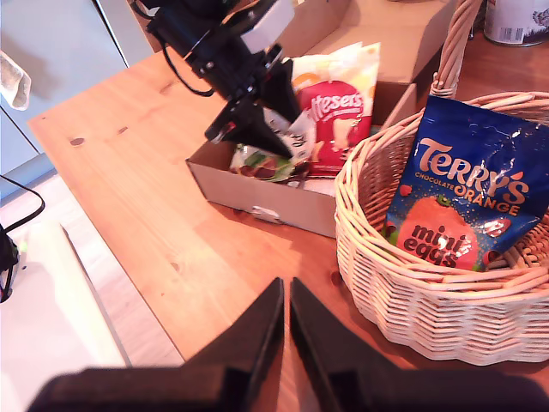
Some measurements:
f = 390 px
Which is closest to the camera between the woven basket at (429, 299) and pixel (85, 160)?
the woven basket at (429, 299)
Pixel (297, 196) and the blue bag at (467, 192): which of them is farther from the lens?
pixel (297, 196)
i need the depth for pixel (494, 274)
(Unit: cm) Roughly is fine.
approx. 22 cm
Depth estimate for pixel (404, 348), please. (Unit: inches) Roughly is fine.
approx. 12 in
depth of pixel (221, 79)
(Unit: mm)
approx. 401 mm
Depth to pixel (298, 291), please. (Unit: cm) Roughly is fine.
approx. 12 cm
